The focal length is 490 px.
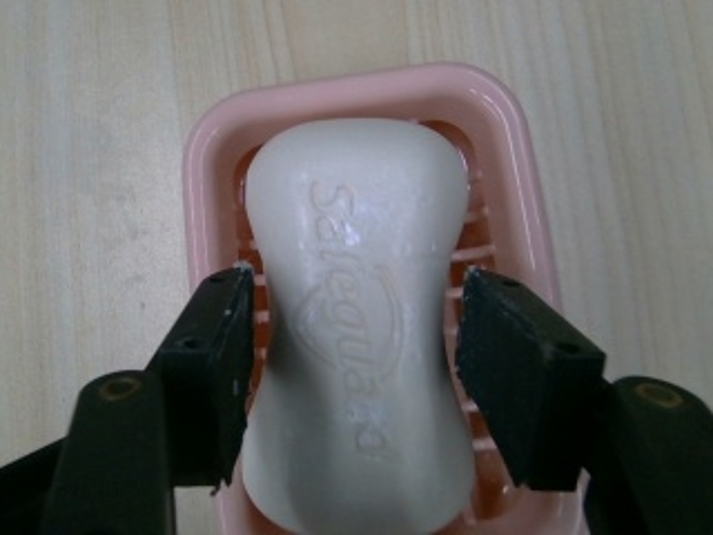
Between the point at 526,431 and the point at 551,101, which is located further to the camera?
the point at 551,101

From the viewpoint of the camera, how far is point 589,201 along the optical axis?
0.149m

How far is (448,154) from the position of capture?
88mm

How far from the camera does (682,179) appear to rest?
0.150m

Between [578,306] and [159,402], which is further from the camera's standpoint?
[578,306]

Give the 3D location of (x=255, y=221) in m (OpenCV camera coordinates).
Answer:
(-0.019, -0.008, 0.088)

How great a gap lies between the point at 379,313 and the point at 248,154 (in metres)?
0.060

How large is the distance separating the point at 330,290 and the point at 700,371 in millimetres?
123

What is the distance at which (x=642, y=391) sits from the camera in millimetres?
70

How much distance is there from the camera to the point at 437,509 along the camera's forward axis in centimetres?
8.0

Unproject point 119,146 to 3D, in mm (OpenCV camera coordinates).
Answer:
(-77, -39, 149)

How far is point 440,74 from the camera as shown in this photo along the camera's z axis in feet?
0.384

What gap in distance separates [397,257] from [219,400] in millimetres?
36

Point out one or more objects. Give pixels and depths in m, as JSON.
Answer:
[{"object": "white soap bar", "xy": [355, 324], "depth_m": 0.080}, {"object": "pink soap dish", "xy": [206, 143], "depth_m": 0.114}]

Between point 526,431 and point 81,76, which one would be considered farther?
point 81,76

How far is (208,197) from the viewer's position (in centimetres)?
11.4

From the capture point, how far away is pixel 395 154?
8.3 cm

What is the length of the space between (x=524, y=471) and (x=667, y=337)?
9.5 cm
